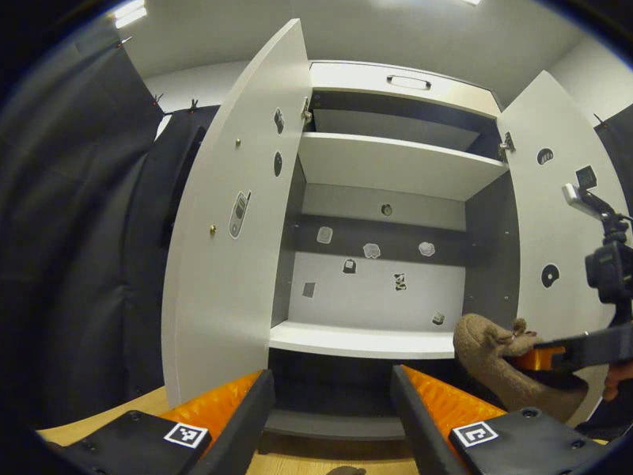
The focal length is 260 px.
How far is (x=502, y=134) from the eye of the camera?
476 millimetres

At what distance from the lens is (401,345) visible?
417 mm

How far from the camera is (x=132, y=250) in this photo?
2.809ft

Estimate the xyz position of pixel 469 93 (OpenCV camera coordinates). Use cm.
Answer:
(45.7, -52.2, 55.4)

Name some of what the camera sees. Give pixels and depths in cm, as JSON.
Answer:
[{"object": "shoe cabinet", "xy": [380, 165], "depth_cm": 61.6}]

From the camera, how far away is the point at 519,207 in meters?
0.42

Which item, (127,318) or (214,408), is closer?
(214,408)

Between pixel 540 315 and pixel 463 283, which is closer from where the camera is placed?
pixel 540 315

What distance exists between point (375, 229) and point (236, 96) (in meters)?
0.58

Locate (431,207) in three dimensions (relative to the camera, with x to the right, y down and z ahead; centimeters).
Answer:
(35.0, -10.8, 71.4)

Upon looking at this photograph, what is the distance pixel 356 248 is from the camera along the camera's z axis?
712mm

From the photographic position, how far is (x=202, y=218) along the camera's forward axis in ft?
0.62

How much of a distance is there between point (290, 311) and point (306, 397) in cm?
28.6

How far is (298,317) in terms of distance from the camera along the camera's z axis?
691mm

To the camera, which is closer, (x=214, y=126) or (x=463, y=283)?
(x=214, y=126)

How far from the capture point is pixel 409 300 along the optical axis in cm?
67.2

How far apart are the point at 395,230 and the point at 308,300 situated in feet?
1.11

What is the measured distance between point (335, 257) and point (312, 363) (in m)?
0.36
